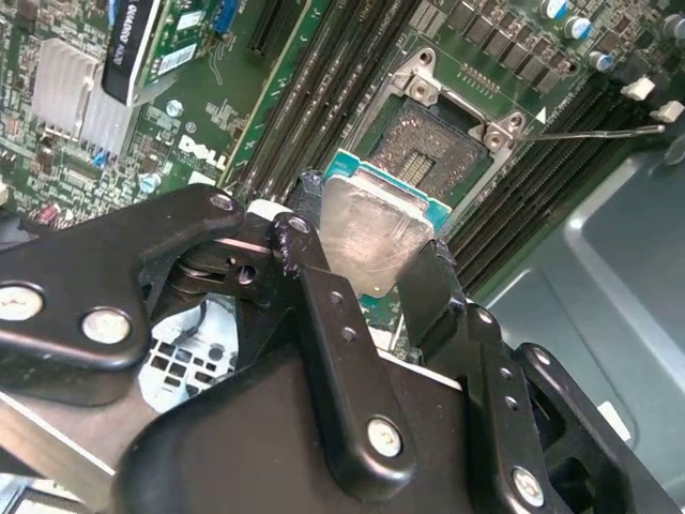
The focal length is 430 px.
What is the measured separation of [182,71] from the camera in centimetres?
20.1

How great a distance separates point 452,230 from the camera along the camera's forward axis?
246 millimetres

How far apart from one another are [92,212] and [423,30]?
20.4cm

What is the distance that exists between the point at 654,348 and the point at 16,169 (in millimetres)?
322

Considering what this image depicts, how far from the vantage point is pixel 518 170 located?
0.221 m

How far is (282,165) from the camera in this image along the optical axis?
0.731 feet

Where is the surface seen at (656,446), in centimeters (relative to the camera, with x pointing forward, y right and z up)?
(15.1, 11.4, -6.9)

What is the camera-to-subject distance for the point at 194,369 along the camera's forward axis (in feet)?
1.013

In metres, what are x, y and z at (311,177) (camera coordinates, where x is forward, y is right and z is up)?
(0.139, -0.009, 0.025)

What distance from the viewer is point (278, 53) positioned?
0.641 ft

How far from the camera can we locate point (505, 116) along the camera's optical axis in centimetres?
20.8

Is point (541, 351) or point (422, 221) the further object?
point (422, 221)

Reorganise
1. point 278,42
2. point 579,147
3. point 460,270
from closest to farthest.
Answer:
point 278,42
point 579,147
point 460,270

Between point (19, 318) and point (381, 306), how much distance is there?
23.7 centimetres

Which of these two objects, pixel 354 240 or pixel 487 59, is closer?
pixel 354 240

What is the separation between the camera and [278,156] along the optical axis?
0.722 ft

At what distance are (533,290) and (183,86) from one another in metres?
0.215

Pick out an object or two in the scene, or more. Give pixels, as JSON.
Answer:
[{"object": "thin wire lever", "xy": [588, 134]}]
